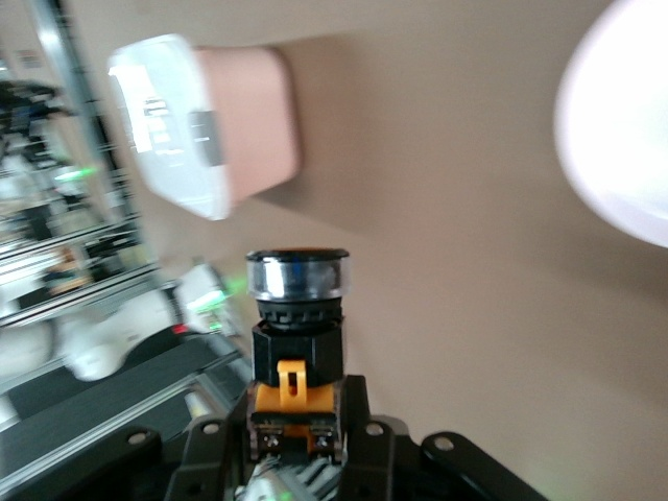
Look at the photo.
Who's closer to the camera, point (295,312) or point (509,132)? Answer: Point (295,312)
